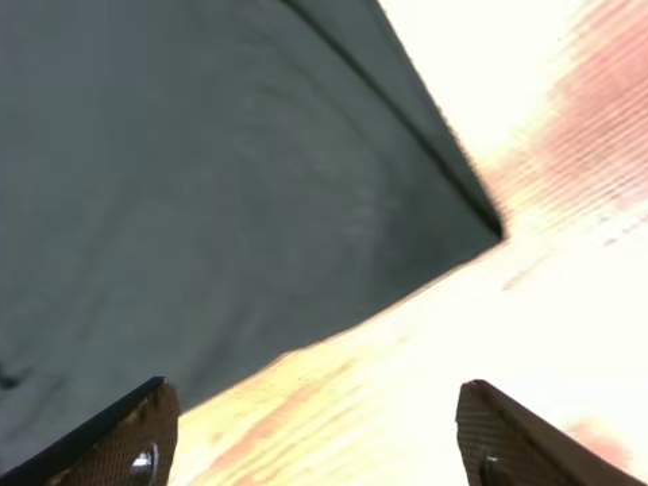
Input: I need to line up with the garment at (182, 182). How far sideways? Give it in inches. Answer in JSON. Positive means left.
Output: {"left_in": 3.0}
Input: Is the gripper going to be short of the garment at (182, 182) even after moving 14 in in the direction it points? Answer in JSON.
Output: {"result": false}
